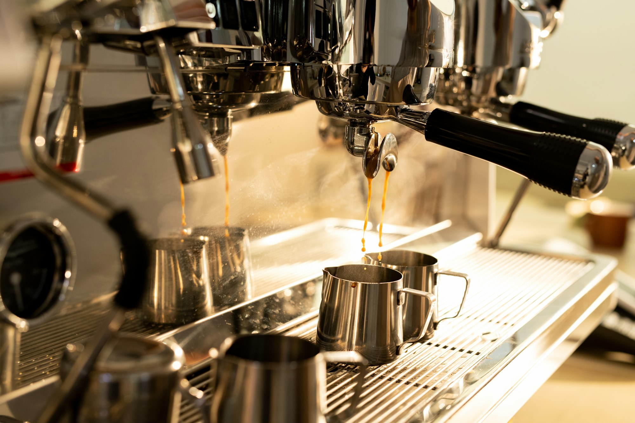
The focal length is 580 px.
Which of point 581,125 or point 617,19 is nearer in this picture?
point 581,125

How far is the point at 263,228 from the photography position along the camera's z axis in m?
0.65

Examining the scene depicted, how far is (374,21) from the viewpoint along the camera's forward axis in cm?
48

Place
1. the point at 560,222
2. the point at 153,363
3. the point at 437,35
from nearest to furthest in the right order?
1. the point at 153,363
2. the point at 437,35
3. the point at 560,222

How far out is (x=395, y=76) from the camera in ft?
1.62

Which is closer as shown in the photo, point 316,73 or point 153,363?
point 153,363

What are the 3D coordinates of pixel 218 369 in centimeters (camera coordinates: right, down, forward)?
(-6, 10, 36)

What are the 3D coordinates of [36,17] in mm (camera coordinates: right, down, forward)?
(-148, -102, 308)

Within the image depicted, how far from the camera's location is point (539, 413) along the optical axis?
2.98ft

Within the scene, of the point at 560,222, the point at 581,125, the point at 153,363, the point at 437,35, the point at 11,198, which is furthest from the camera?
the point at 560,222

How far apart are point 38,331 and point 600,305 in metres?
0.77

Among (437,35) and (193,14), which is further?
(437,35)

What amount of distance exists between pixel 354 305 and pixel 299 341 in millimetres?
119

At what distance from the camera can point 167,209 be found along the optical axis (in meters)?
0.55

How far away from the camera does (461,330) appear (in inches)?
25.5

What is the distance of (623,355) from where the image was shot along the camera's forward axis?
1.09 metres

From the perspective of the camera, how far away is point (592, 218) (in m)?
1.93

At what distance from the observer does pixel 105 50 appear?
1.50ft

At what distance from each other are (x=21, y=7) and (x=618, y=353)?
1140 mm

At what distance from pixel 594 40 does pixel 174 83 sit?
8.47ft

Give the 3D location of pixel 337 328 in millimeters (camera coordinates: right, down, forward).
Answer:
(18, 105, 525)

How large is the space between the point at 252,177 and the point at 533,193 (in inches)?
92.7

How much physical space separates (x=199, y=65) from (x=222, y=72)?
40 millimetres
